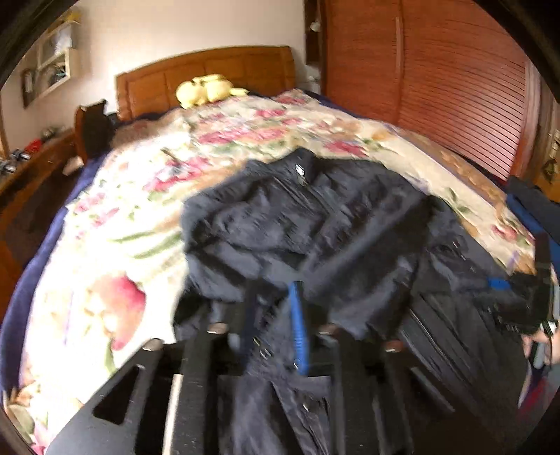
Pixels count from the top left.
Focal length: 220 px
Quick one: depth of the jacket seen at 308,224?
=> 12.7 in
what is distance of point 159,117 to the camera
=> 44.5 in
If I'm looking through this camera, how far away is point 307,69?
=> 60.3 in
From where this photo was taken, how far away is point 410,337?
=> 7.3 in
Note to self: check how much farther point 130,340 is from the camera than point 316,356.
=> 5.6 in
